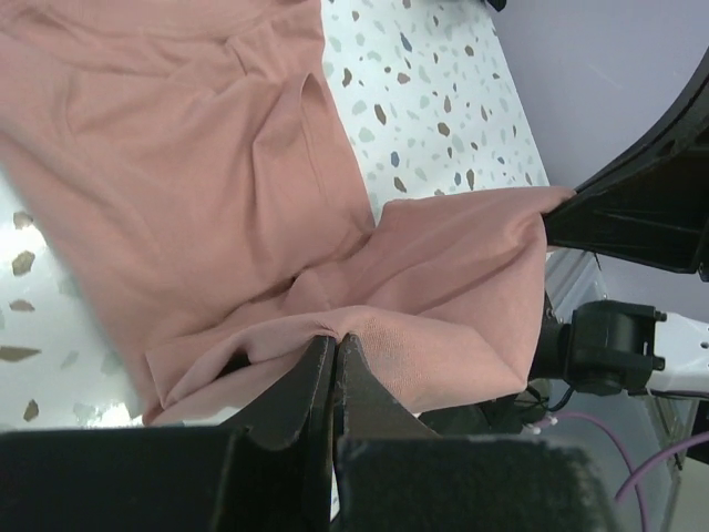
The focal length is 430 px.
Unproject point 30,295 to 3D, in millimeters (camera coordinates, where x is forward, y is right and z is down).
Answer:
(229, -177, 14)

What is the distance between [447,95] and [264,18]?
0.766 feet

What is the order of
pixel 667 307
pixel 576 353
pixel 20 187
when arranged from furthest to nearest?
pixel 667 307 → pixel 576 353 → pixel 20 187

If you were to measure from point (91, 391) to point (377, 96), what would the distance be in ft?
1.122

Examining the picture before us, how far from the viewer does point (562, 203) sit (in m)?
0.239

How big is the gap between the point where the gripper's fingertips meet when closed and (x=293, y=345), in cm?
1.6

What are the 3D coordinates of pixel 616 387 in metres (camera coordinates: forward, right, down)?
(0.402, 0.240, 0.111)

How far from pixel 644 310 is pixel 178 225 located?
41.8 centimetres

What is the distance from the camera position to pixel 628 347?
0.399 metres

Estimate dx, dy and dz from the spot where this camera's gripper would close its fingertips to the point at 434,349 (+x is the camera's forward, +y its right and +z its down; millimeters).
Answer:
(16, 36, 6)

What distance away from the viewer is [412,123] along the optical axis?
0.452 meters

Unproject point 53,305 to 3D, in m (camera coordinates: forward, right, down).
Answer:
(0.235, -0.169, 0.020)

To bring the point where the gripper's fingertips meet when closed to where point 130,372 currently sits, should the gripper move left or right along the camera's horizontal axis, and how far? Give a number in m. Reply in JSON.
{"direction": "left", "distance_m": 0.127}

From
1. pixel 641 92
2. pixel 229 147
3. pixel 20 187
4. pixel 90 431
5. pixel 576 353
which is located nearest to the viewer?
pixel 90 431

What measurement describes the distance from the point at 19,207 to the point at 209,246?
10.4 cm

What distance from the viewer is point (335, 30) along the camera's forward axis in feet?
1.297

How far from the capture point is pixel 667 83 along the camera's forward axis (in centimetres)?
53.6

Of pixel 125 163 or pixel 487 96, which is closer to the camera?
pixel 125 163

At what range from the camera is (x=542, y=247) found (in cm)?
22.4

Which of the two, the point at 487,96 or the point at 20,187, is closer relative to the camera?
the point at 20,187

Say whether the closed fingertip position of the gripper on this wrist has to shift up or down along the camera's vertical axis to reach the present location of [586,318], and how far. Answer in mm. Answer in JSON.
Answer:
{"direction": "down", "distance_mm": 25}

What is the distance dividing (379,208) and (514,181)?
0.857 ft

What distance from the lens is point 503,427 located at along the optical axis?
0.484 meters

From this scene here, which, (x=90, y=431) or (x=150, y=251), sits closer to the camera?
(x=90, y=431)

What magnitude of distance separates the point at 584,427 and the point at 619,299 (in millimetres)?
232

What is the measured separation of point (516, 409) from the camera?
0.501 metres

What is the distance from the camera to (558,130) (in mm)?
638
